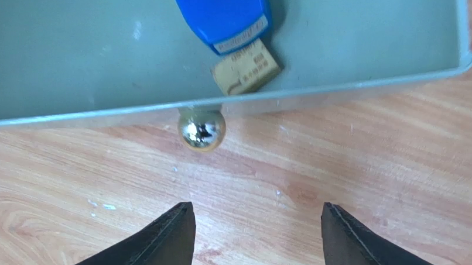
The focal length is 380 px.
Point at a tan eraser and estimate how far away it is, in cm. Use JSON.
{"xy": [248, 68], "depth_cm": 19.7}
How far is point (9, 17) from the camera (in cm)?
18.2
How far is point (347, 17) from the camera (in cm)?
19.9
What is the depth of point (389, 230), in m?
0.227
